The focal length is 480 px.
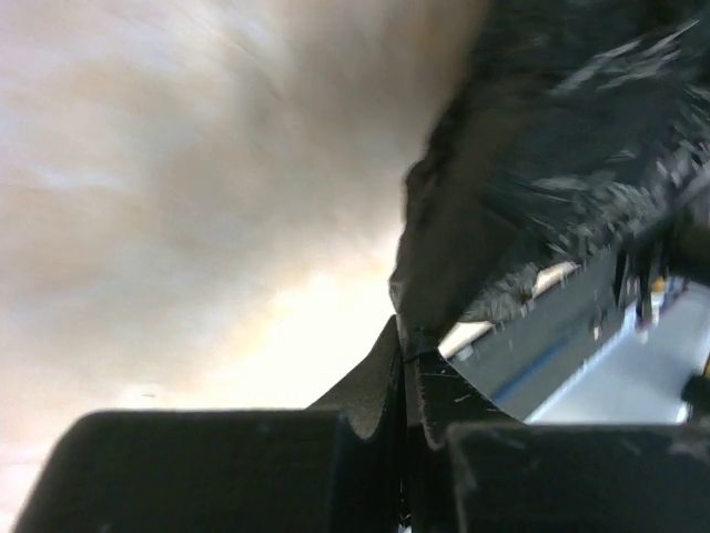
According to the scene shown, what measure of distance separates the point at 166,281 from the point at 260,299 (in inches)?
1.41

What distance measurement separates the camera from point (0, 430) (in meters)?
0.151

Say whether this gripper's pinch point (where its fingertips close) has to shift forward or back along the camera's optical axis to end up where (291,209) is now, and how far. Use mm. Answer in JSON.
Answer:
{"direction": "forward", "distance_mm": 33}

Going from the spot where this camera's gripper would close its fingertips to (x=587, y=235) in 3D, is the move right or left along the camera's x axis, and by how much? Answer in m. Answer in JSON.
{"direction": "right", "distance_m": 0.062}

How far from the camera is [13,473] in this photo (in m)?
0.158

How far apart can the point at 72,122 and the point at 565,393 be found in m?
0.408

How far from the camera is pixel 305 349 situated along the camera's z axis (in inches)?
8.31

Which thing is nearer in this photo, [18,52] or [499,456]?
[499,456]

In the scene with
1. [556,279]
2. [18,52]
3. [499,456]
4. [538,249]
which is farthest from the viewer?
[556,279]

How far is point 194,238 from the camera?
163 mm

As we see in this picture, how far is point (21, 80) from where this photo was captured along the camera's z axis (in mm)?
123

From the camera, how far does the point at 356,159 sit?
0.622 ft

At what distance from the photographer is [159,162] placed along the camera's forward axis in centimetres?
14.8

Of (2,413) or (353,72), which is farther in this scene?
(353,72)

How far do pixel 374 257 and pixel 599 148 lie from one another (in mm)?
104

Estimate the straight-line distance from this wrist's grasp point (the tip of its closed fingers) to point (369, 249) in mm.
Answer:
70

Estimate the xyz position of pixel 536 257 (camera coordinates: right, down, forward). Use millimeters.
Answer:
(57, -3, 145)

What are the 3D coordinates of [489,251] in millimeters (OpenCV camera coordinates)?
(39, -4, 136)

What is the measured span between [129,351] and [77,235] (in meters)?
0.043

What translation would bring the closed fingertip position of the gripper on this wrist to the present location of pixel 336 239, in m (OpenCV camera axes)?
(-0.023, -0.030, 0.050)

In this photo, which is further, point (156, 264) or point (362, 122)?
point (362, 122)

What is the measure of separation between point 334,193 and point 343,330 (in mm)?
65

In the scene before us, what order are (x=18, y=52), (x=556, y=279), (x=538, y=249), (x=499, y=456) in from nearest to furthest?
1. (x=499, y=456)
2. (x=18, y=52)
3. (x=538, y=249)
4. (x=556, y=279)

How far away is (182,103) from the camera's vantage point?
146mm

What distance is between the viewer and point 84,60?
0.423 feet

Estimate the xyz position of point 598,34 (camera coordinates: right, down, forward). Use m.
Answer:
(0.076, -0.072, 0.141)

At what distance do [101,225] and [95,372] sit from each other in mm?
49
